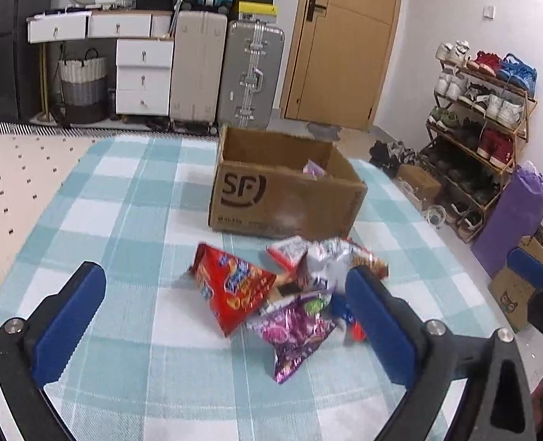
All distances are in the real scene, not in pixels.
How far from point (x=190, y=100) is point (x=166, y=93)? The straight-line distance between point (x=166, y=93) and point (x=190, y=100) is 0.17 meters.
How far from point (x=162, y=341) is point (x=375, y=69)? The straight-line distance between point (x=375, y=69) and point (x=162, y=341) is 2.79 meters.
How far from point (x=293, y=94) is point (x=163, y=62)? The straight-line distance between point (x=163, y=62) and point (x=293, y=94) is 1.21 meters.
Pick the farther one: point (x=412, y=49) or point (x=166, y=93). Between point (x=412, y=49) and point (x=166, y=93), the object deeper in the scene is point (x=412, y=49).
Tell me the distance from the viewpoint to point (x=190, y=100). The camera is separated from point (x=190, y=100) by 1.74 meters.
